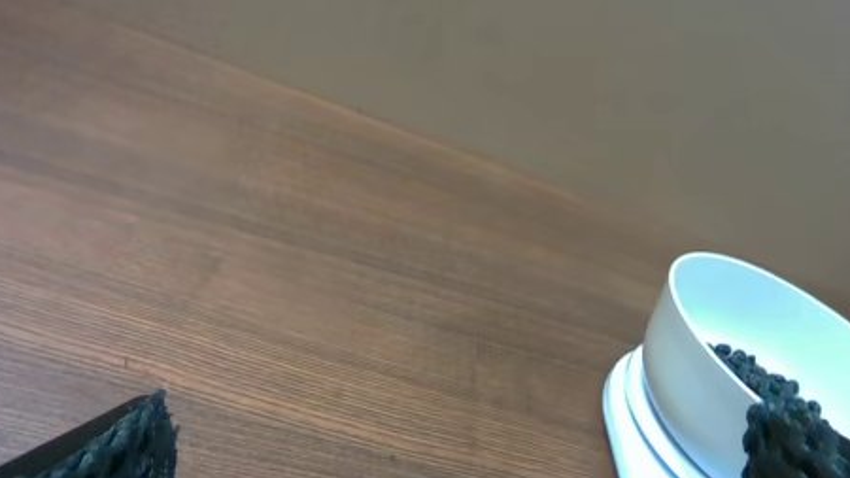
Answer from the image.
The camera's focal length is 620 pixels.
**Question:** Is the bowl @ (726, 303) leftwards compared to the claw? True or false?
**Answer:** False

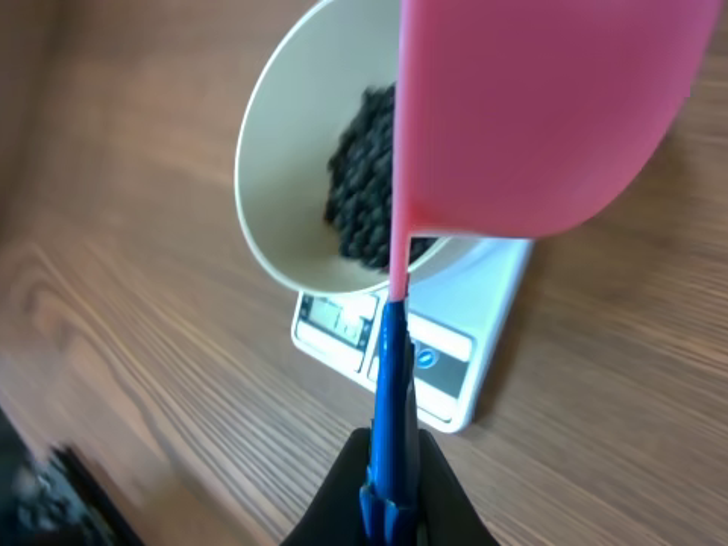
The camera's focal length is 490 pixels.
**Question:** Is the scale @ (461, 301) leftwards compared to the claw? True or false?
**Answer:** False

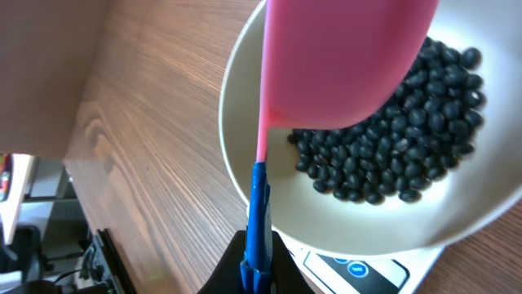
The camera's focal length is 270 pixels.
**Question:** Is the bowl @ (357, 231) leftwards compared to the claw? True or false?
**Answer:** False

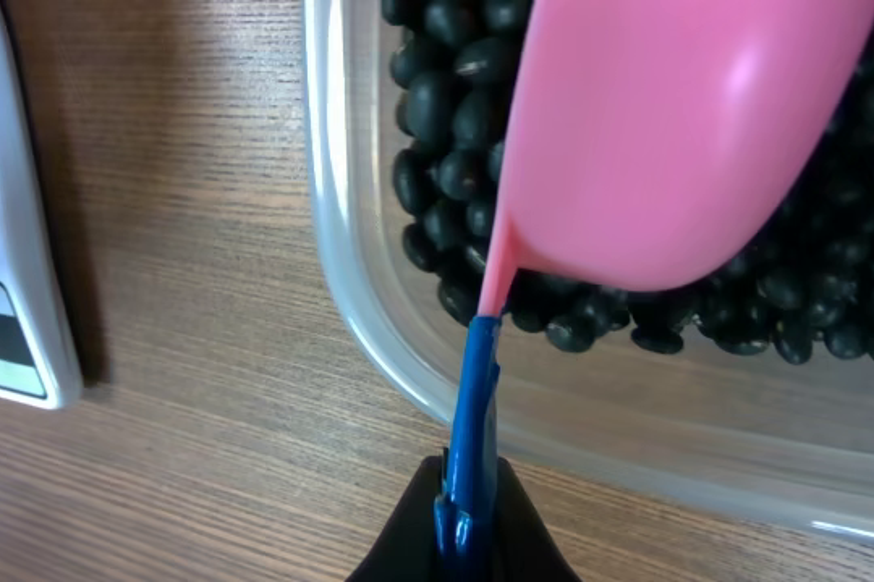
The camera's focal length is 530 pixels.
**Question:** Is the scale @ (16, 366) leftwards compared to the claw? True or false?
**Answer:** True

